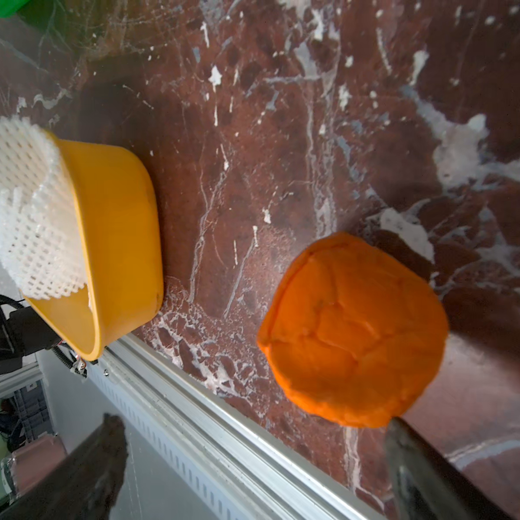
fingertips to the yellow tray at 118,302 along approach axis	11.3 cm.
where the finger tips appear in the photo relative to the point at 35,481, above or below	Above.
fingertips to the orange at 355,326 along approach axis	1.5 cm.
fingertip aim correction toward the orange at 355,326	Right by 3.3 cm, then up by 2.7 cm.
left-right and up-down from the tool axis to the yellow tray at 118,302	Left by 9.8 cm, then down by 3.1 cm.
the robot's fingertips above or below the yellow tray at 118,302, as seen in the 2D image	Below.
